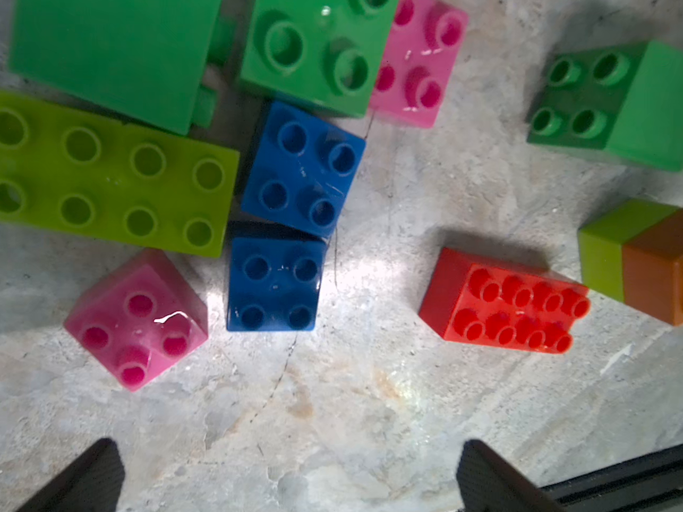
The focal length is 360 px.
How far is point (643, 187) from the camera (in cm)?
17.2
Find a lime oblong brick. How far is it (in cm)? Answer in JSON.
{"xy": [637, 215], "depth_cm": 16.0}
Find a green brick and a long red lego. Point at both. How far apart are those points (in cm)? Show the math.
Green brick: at (81, 173), depth ≈ 9.4 cm
Long red lego: at (499, 304), depth ≈ 14.8 cm
Offset across the image ≈ 14.7 cm
Depth offset = 14.8 − 9.4 = 5.4 cm
Total distance = √(offset across the image² + depth offset²) = √(14.7² + 5.4²) = 15.7 cm
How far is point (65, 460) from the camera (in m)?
0.14
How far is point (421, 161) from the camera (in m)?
0.14
